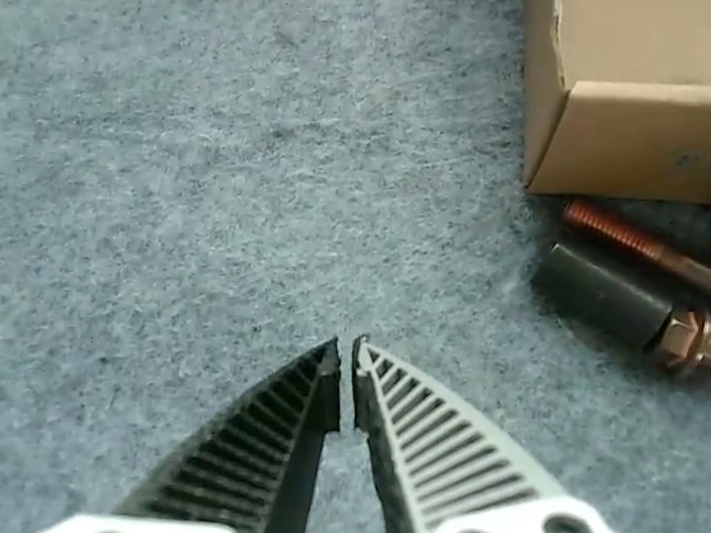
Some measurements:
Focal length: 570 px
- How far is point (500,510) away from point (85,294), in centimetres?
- It comes to 14.9 cm.
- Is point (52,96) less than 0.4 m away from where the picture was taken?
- yes
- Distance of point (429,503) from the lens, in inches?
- I'd say 3.3 in.
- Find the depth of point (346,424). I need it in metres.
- The depth is 0.159 m.
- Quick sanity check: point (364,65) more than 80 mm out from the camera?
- yes
